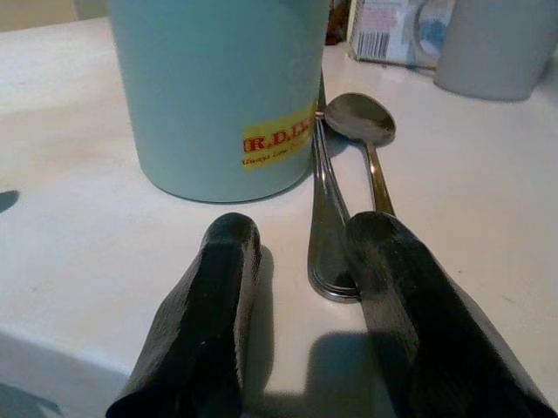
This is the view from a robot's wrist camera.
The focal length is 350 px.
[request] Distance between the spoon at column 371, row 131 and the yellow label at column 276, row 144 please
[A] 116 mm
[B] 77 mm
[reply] B
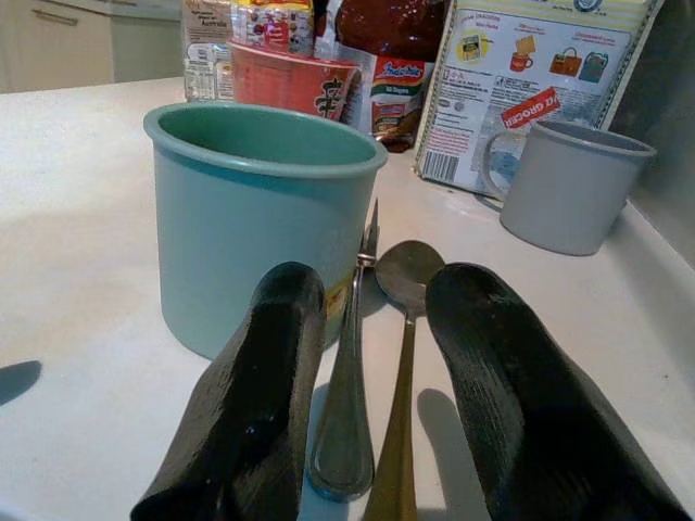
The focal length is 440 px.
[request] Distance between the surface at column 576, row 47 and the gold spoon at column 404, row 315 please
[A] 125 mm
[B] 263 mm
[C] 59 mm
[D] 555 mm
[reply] B
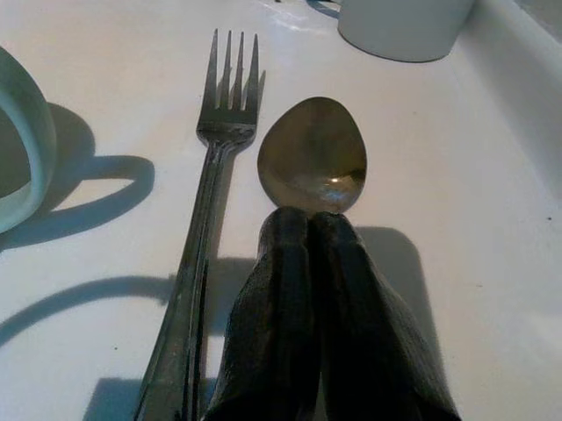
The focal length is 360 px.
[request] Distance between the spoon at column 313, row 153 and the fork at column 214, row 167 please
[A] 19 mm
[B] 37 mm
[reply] B
